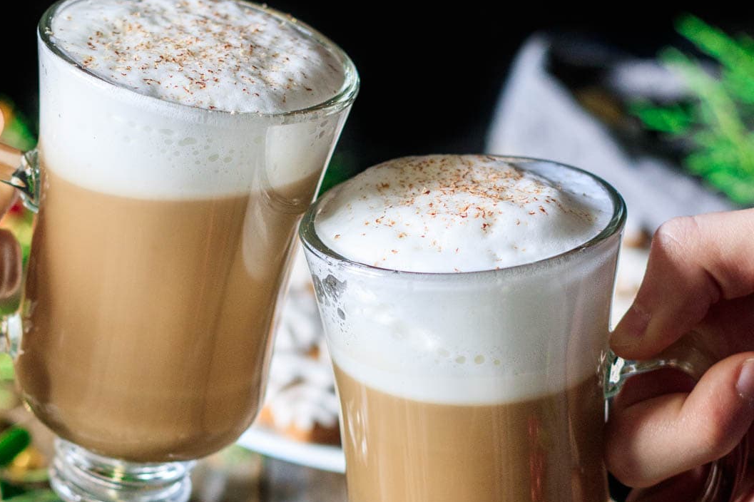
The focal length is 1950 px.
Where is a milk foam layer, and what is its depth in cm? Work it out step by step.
Pixel: (471, 304)
Endpoints: (322, 304), (612, 282)
Span in pixels = sqrt((612 - 322)**2 + (304 - 282)**2) = 291 px
True span ~ 6.4 cm
Depth = focal length * true span / span in pixels = 1950 * 6.4 / 291 = 42.9 cm
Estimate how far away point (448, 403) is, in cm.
43.3
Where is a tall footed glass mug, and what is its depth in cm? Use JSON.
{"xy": [153, 293], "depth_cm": 47.1}
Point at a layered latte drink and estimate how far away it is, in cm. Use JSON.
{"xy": [469, 383], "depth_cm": 43.0}
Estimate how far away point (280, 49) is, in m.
0.471
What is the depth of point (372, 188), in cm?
44.5
